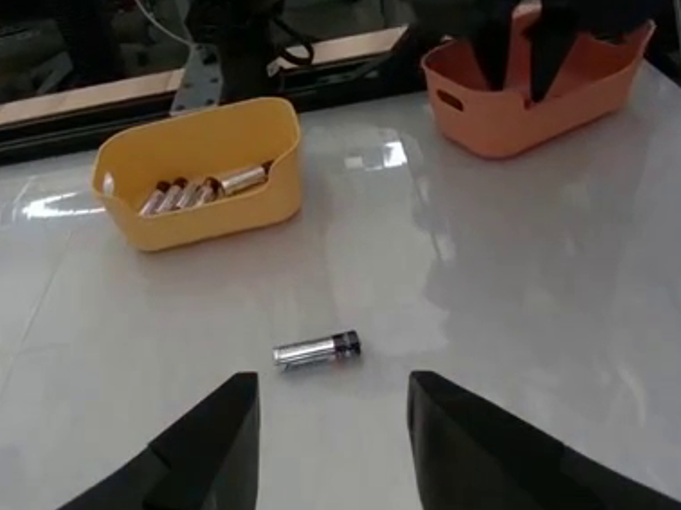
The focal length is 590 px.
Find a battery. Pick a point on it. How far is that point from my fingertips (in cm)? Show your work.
Where the fingertips would meet: pixel (330, 399), depth ≈ 11.0 cm
Battery: pixel (337, 346), depth ≈ 32.2 cm
Ahead = object depth - fingertip depth = 32.2 - 11.0 = 21.2 cm
Right of the fingertips ≈ 2.4 cm
Down from the fingertips ≈ 0.8 cm
Total distance = √(ahead² + right² + down²) = √(21.2² + 2.4² + 0.8²) = 21.4 cm
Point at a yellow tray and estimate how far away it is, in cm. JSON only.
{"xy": [206, 145], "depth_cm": 47.2}
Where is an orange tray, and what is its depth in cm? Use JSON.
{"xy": [494, 121], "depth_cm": 41.4}
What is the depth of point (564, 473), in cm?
6.7
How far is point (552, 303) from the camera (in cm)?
32.9
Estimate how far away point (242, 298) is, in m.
0.387
